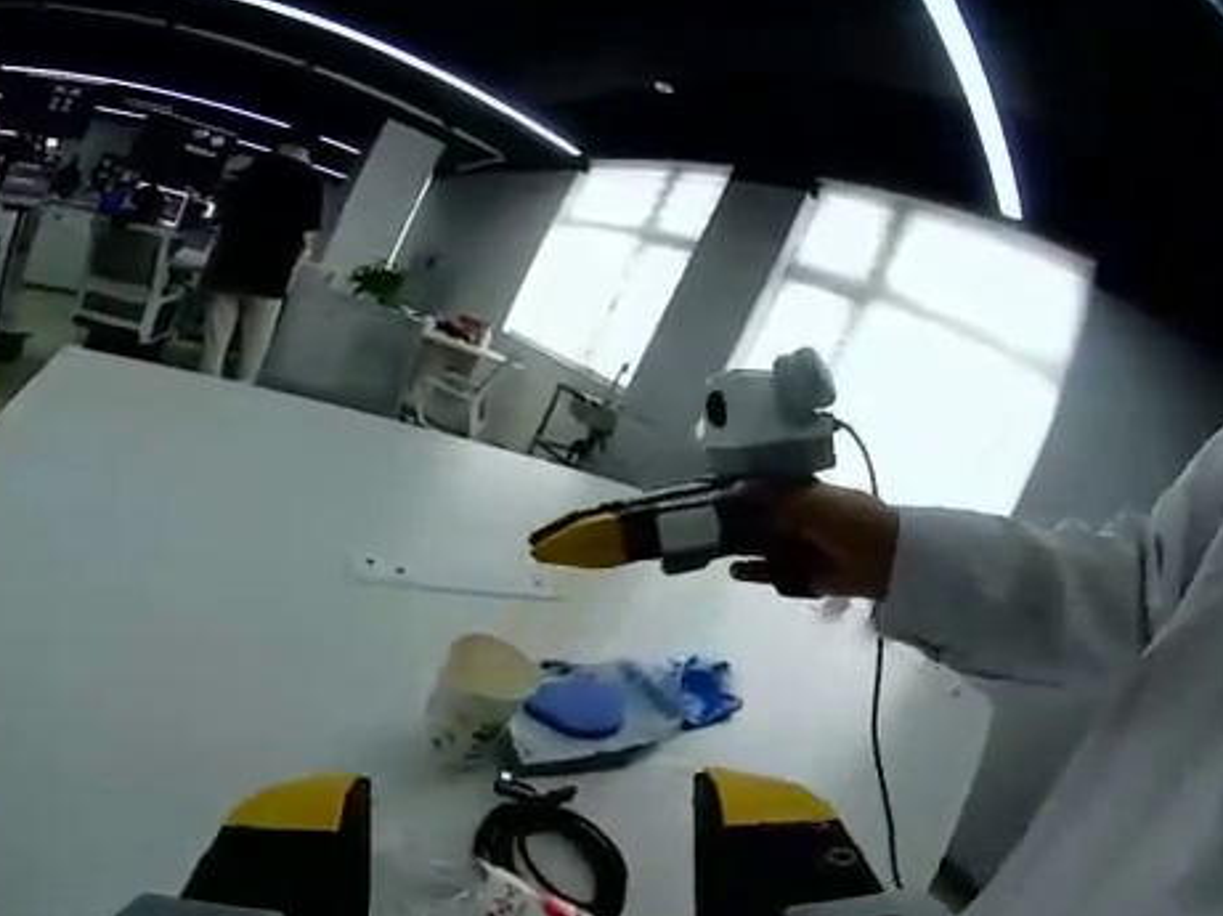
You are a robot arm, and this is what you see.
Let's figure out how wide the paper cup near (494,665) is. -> Somewhere near 0.054 m.
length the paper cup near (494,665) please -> 0.091 m, roughly.
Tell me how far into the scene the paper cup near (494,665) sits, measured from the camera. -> I'd estimate 0.385 m.
